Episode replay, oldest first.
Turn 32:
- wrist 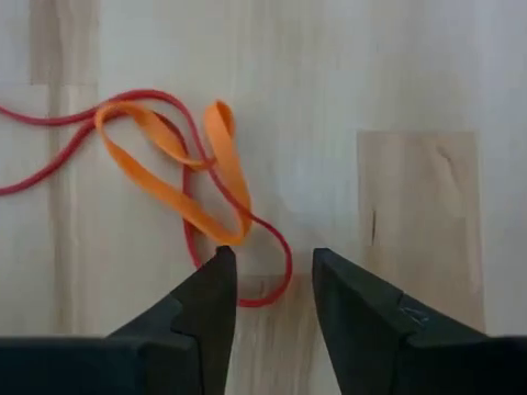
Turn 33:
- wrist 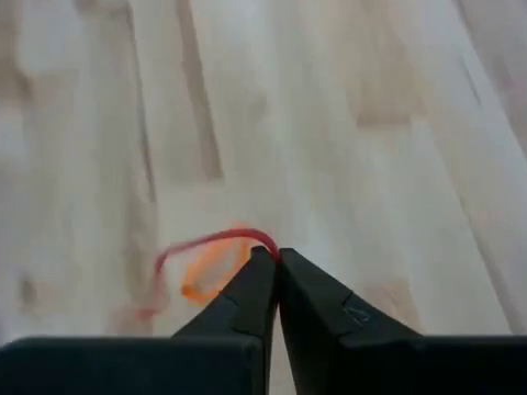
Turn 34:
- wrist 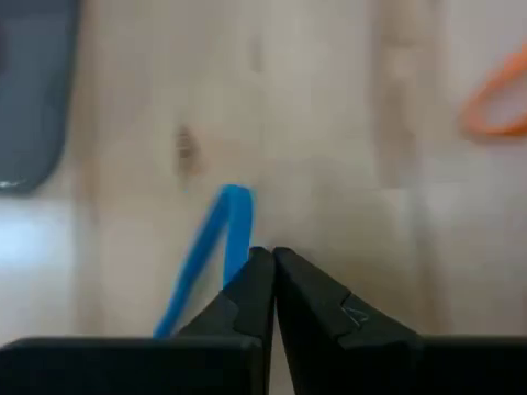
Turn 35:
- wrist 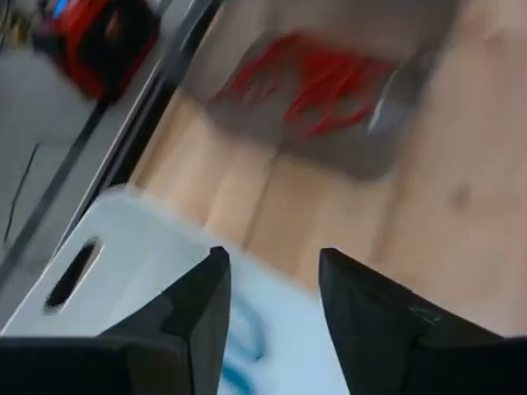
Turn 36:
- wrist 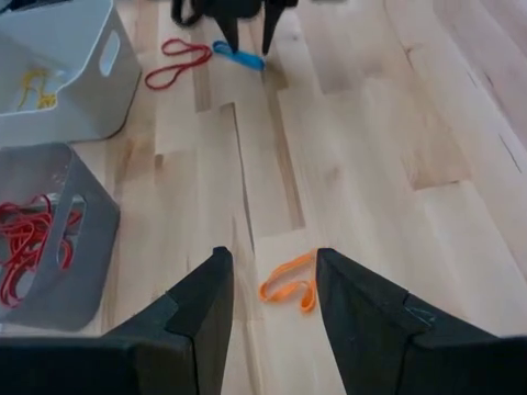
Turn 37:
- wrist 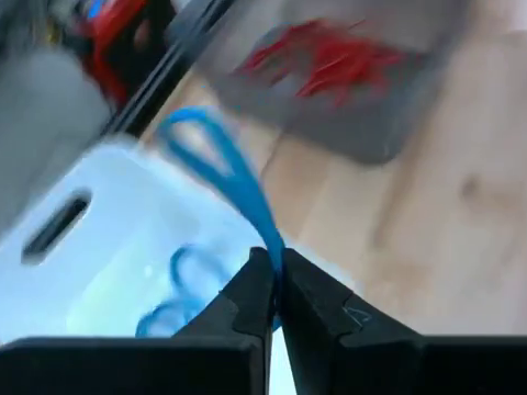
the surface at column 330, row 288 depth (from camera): 7.7 cm
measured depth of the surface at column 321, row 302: 7.1 cm
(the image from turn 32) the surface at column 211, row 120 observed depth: 11.5 cm
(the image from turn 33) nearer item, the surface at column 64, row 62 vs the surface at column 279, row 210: the surface at column 279, row 210
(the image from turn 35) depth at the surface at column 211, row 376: 7.6 cm
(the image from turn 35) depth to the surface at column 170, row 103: 36.5 cm
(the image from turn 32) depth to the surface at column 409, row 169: 12.7 cm
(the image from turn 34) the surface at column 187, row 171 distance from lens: 11.6 cm
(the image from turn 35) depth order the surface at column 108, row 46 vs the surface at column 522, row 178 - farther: the surface at column 108, row 46
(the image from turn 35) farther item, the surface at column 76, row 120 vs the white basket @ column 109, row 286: the surface at column 76, row 120
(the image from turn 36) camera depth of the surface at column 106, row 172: 35.6 cm
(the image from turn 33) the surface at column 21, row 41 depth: 25.5 cm
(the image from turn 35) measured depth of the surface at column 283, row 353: 24.3 cm
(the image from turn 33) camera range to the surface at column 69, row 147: 22.8 cm
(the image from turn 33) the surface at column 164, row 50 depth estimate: 24.8 cm
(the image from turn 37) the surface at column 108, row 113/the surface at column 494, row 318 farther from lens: the surface at column 108, row 113
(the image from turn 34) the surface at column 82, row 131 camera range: 12.7 cm
